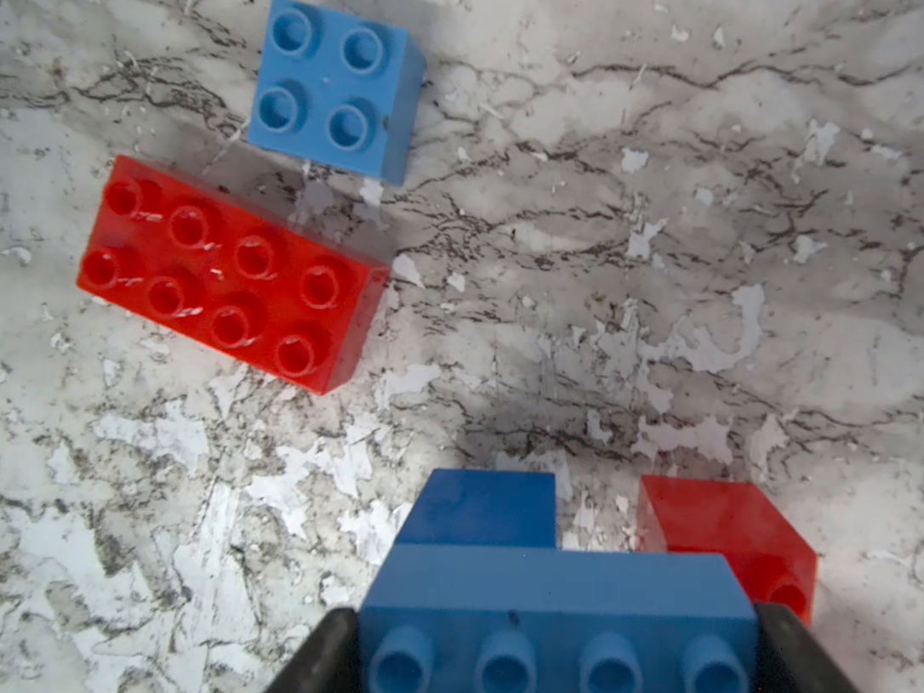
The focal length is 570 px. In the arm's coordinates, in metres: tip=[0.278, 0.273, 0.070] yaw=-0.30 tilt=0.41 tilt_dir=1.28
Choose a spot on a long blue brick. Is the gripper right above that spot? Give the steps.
Long blue brick: pixel (483, 508)
Spot straight below the gripper: (546, 646)
Offset right in the picture ≈ -0.014 m
Offset up in the picture ≈ 0.010 m
Picture right, in the arm's axes = (cos(yaw), sin(yaw)) = (cos(-0.30), sin(-0.30)) = (0.955, -0.296)
Picture up, in the arm's axes = (-sin(yaw), cos(yaw)) = (0.296, 0.955)
Move = offset right × picture right + offset up × picture up = -0.014 × (0.955, -0.296) + 0.010 × (0.296, 0.955) = (-0.010, 0.014) m
New position = tip + move = (0.278, 0.273) + (-0.010, 0.014) = (0.268, 0.287) m
Distance to move = √((-0.010)² + 0.014²) = 0.017 m
Lined up (within 0.02 m)? 0.017 < 0.02, so yes
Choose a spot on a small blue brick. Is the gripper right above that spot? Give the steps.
Small blue brick: pixel (342, 65)
Spot straight below the gripper: (546, 646)
Offset right in the picture ≈ -0.047 m
Offset up in the picture ≈ 0.103 m
Picture right, in the arm's axes = (cos(yaw), sin(yaw)) = (cos(-0.30), sin(-0.30)) = (0.955, -0.296)
Picture up, in the arm's axes = (-sin(yaw), cos(yaw)) = (0.296, 0.955)
Move = offset right × picture right + offset up × picture up = -0.047 × (0.955, -0.296) + 0.103 × (0.296, 0.955) = (-0.014, 0.112) m
New position = tip + move = (0.278, 0.273) + (-0.014, 0.112) = (0.264, 0.385) m
Distance to move = √((-0.014)² + 0.112²) = 0.113 m
Lined up (within 0.02 m)? 0.113 ≥ 0.02, so no
